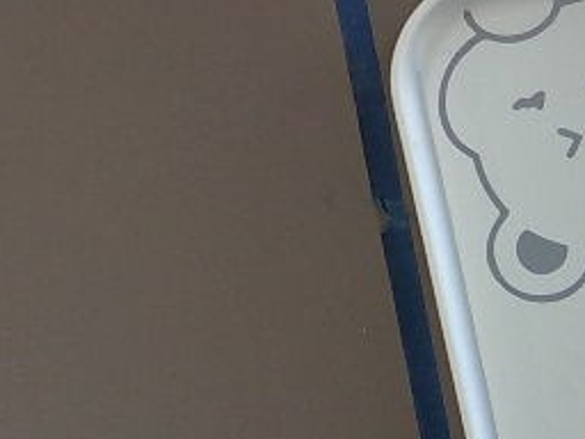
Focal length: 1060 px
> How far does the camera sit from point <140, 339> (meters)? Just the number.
0.361
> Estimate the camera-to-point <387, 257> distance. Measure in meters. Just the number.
0.355
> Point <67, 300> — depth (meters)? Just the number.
0.359
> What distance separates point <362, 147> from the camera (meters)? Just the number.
0.350
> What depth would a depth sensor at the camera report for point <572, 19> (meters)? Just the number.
0.341
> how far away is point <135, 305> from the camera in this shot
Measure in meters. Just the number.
0.359
